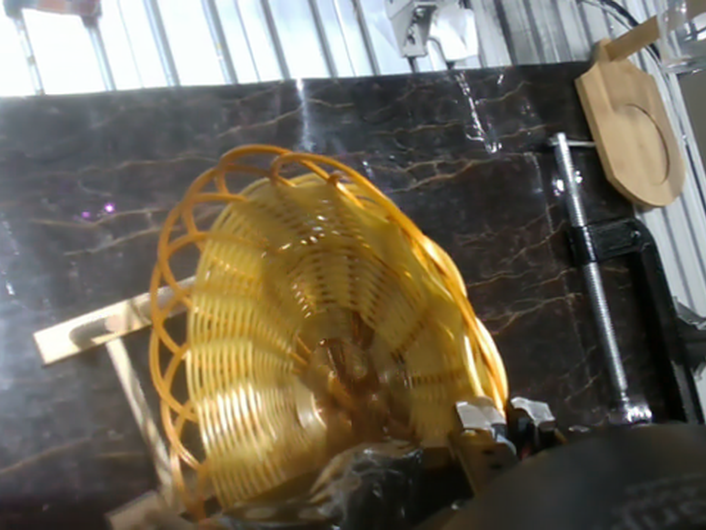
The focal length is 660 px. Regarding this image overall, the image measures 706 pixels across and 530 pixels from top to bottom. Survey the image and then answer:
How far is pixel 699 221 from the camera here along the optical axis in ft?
2.637

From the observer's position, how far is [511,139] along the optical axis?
65.3cm

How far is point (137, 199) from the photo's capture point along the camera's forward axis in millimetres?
451

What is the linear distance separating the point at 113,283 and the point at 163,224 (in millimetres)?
53

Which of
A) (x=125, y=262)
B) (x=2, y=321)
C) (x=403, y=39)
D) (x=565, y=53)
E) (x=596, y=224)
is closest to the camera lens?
(x=2, y=321)

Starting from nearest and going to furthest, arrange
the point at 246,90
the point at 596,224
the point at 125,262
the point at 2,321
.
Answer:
1. the point at 2,321
2. the point at 125,262
3. the point at 246,90
4. the point at 596,224

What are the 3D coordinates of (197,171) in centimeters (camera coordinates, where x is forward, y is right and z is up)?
(47.7, -10.9, 6.6)

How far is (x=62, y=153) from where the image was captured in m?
0.433

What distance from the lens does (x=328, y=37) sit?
0.560m

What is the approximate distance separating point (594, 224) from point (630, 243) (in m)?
0.048

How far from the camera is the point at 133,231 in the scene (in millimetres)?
446

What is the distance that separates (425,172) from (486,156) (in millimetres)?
79

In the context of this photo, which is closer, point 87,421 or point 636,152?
point 87,421

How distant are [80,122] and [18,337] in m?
0.142

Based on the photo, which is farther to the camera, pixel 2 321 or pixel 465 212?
pixel 465 212

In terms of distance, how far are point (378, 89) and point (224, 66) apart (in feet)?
0.457

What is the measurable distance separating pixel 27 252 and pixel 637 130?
633 mm

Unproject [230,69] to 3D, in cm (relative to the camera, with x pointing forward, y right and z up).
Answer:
(50.6, -9.2, 14.6)

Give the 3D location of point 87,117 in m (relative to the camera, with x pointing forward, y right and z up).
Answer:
(0.445, -0.173, 0.096)

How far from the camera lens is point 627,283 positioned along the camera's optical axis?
2.304 feet

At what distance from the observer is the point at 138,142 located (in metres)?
0.459

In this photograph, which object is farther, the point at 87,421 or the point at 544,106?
the point at 544,106

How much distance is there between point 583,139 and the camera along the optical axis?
2.332 ft
